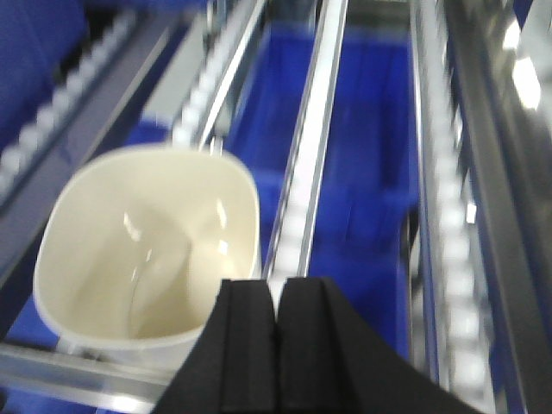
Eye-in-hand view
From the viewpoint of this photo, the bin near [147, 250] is 37 cm away.
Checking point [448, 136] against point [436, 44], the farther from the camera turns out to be point [436, 44].
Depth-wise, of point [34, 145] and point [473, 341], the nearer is point [473, 341].
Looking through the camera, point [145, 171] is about 33 cm away.
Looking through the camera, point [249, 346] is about 9 cm away.
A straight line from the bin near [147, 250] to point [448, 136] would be 34 cm long.
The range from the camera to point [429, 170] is 45 cm.
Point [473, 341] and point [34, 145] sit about 45 cm from each other.
